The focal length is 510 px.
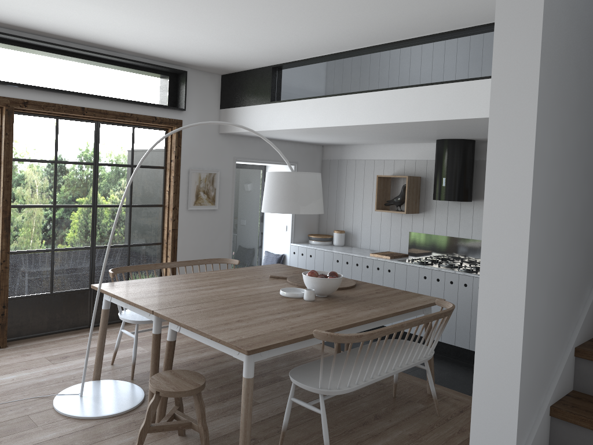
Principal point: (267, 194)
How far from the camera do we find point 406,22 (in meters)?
3.85

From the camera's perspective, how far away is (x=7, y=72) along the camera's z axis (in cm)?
464

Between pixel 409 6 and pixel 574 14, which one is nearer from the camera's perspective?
pixel 574 14

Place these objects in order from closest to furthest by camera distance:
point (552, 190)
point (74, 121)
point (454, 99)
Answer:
point (552, 190)
point (454, 99)
point (74, 121)

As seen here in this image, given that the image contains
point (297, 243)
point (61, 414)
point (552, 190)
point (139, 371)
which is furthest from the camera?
point (297, 243)

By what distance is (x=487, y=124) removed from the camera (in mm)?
4212

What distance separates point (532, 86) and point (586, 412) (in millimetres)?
1312

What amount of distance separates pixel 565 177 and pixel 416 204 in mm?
4173

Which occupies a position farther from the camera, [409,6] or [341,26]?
[341,26]

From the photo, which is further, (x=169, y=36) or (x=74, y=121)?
(x=74, y=121)

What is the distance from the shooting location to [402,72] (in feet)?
14.4

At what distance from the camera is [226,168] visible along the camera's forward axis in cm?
626

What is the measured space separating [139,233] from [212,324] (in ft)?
9.39

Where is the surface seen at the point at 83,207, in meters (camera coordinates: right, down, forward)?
(-1.87, 0.12, 5.20)

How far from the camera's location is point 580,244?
2.30 metres

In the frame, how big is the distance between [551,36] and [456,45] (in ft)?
7.34

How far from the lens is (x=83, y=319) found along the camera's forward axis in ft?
17.3

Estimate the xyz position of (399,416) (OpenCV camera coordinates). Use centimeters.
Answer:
(94, 156, 359)

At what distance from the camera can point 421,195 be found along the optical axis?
6.27 m

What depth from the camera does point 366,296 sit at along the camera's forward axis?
396 centimetres

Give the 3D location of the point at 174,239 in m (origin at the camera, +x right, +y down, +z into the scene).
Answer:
(-1.05, 0.50, 5.79)

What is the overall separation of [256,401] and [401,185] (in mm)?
3644

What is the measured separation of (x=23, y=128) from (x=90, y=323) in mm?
2073
